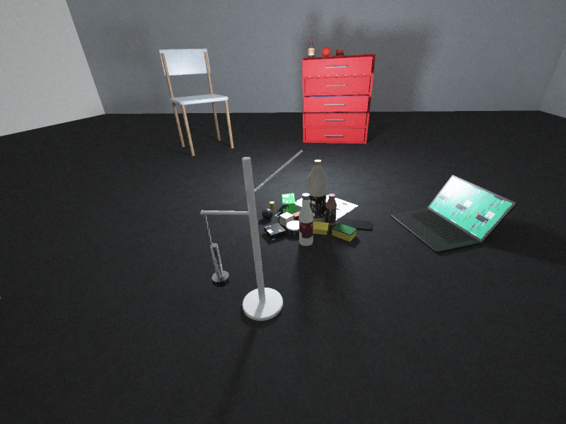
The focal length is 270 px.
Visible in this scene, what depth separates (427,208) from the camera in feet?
4.513

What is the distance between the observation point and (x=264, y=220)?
1367 millimetres

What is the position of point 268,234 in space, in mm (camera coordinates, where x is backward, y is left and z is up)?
(-1230, 66, -105)

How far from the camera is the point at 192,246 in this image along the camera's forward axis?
3.938 feet

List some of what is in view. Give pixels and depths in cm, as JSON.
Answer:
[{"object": "can", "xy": [293, 228], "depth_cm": 122.6}, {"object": "sponge", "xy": [344, 232], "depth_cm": 117.7}, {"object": "bottle", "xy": [331, 210], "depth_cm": 125.6}, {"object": "box", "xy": [289, 203], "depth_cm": 136.4}]

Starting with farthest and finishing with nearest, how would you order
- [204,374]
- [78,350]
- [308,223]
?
[308,223]
[78,350]
[204,374]

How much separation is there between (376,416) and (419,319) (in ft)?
1.065

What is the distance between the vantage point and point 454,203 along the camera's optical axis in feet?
4.151

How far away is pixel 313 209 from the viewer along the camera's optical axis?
4.156 ft

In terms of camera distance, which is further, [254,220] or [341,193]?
[341,193]

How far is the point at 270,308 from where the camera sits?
0.857 meters

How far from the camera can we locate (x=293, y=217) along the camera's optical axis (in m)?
1.333

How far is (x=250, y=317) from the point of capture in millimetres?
837

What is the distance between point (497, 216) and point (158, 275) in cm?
136.8

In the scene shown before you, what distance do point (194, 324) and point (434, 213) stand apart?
119.0 cm

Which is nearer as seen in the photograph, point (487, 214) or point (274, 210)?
point (487, 214)

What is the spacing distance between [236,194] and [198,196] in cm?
23.5

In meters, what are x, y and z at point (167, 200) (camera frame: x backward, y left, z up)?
(-1.634, 0.702, 0.071)
